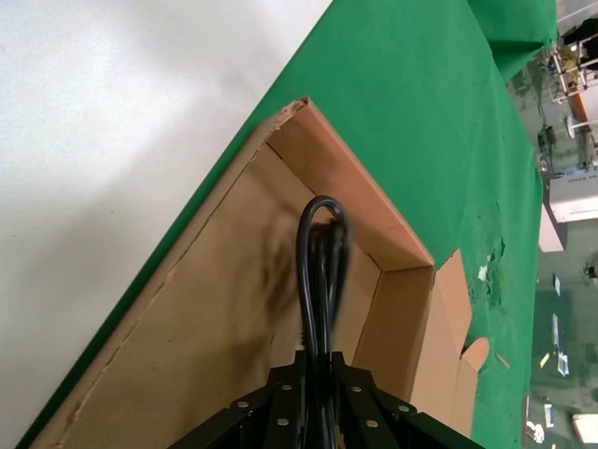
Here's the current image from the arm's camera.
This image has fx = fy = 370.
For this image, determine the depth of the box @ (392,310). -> Approximately 302 millimetres.
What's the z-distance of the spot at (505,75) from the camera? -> Approximately 1127 millimetres.
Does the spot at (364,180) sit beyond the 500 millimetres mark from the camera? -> No.
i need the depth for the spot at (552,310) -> Approximately 3219 millimetres.
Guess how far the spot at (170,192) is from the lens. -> Approximately 202 millimetres.
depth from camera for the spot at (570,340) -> Approximately 3454 millimetres.
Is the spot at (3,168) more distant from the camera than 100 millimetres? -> Yes.
